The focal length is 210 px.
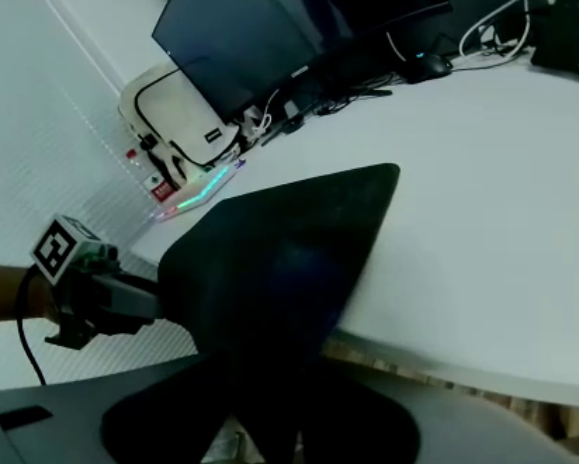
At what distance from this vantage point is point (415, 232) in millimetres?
100

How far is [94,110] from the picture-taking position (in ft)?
1.62

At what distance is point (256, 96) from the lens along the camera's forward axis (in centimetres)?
49.1

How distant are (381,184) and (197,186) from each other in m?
0.41

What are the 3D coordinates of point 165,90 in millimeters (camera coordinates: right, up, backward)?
(-334, 407, -476)

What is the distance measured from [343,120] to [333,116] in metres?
0.08

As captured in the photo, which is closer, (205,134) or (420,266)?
(420,266)

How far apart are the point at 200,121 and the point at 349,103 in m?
0.40

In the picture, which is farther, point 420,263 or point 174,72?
point 174,72

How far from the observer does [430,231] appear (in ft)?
0.32

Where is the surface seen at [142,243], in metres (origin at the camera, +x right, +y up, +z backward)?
(-0.396, -0.028, -0.490)

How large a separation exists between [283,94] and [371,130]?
0.45 metres

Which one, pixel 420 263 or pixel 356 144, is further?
pixel 356 144

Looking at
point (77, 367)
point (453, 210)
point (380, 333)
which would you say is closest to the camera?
point (380, 333)

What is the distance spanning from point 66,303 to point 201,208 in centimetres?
26.6

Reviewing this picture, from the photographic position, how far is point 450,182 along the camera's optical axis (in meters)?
0.11

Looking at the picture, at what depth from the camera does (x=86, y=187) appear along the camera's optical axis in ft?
1.60

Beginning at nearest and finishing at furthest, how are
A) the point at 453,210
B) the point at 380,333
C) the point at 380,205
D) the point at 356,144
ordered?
the point at 380,333 < the point at 453,210 < the point at 380,205 < the point at 356,144

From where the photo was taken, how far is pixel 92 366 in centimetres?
42.1

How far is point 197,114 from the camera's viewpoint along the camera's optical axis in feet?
1.75

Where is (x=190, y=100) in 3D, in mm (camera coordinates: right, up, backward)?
(-274, 388, -522)

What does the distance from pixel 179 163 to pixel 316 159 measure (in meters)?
0.50

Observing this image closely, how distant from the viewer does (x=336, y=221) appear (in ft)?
0.45
